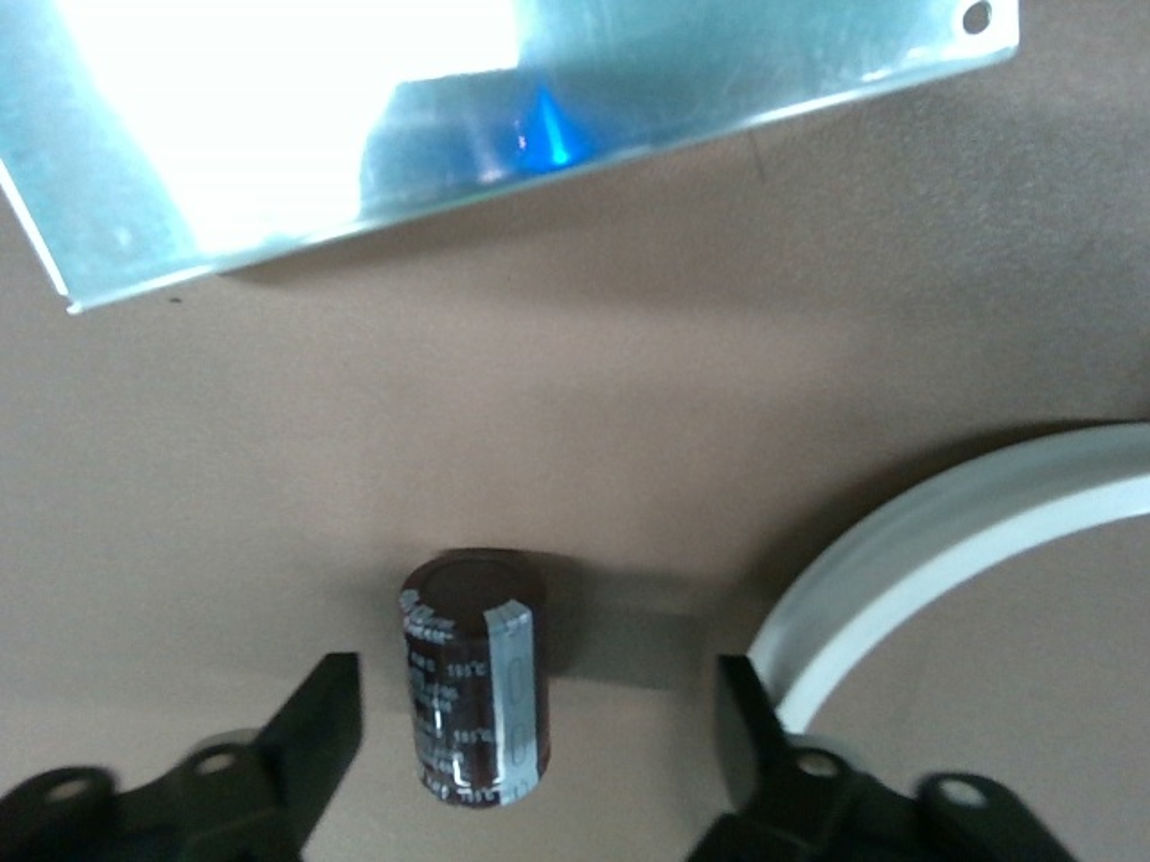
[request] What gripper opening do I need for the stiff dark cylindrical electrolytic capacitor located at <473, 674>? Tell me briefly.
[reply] Maybe 27 mm.
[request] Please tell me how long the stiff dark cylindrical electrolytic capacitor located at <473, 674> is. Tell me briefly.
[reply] I'd put the stiff dark cylindrical electrolytic capacitor located at <473, 674> at 51 mm.
